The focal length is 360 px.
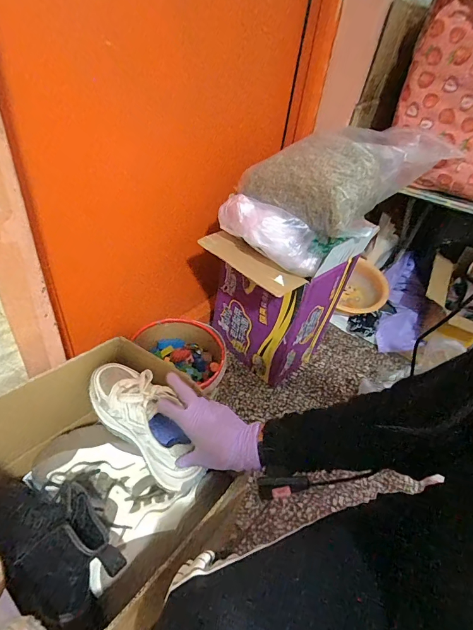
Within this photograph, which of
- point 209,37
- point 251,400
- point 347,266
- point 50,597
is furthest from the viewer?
point 209,37

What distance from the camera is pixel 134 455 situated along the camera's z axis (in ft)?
2.10

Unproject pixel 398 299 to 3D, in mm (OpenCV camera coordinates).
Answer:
(568, -55, 1254)

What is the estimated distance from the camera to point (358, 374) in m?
1.12

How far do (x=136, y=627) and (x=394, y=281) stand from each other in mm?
1204

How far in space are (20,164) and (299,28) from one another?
876 millimetres

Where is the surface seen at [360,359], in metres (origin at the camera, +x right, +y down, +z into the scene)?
(0.410, 0.146, 1.182)

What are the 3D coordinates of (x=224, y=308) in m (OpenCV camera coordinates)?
(-0.034, -0.018, 1.057)

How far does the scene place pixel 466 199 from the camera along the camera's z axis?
2.877 ft

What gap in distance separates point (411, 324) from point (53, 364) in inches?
42.35

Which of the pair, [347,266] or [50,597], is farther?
[347,266]

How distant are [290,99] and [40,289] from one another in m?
1.09

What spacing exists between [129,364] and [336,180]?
0.52m

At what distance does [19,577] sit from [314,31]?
1355 millimetres

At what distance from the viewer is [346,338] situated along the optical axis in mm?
1248

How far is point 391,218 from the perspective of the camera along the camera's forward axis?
1.29 meters

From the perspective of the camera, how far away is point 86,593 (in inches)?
20.06

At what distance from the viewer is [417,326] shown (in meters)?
1.21

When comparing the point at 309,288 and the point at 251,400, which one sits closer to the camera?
the point at 309,288

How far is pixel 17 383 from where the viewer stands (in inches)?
24.52

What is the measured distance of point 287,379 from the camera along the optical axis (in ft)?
3.51

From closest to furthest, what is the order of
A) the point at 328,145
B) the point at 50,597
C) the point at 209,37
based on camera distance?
1. the point at 50,597
2. the point at 328,145
3. the point at 209,37

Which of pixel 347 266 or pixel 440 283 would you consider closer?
pixel 347 266
